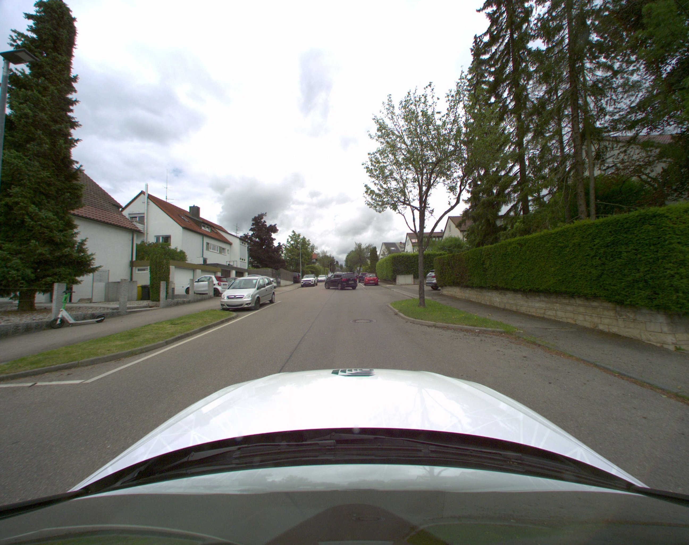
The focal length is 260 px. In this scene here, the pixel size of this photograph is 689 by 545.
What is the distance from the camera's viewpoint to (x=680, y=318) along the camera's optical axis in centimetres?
477

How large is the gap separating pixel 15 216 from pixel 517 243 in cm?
1660

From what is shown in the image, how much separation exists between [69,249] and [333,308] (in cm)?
997

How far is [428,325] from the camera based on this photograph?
7.37 m

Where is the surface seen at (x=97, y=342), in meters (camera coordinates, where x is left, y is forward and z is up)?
(6.04, 6.18, -1.68)

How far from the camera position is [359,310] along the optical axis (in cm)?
1064

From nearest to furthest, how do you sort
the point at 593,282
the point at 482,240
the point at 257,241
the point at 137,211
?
the point at 593,282
the point at 482,240
the point at 137,211
the point at 257,241

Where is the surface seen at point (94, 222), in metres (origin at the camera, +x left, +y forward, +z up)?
(15.61, 15.81, 2.96)

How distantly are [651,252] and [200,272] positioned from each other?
2448 centimetres

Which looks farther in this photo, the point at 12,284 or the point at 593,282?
the point at 12,284

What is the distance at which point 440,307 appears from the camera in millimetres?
9818

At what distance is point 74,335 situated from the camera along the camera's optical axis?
7.15 metres

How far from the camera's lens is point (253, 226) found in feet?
157

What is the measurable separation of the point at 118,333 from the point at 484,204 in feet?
46.8

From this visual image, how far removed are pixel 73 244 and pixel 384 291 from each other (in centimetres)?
1734

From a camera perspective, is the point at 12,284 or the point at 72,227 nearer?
the point at 12,284

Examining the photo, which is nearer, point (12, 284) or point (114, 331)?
point (114, 331)

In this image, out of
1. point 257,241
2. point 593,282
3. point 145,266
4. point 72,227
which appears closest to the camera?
point 593,282

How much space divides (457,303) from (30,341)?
1388 centimetres

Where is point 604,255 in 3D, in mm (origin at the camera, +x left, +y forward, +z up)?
(-5404, 5450, 333)

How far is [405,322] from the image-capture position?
775 centimetres

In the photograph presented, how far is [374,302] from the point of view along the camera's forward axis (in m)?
13.5

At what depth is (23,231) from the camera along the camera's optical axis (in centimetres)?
886
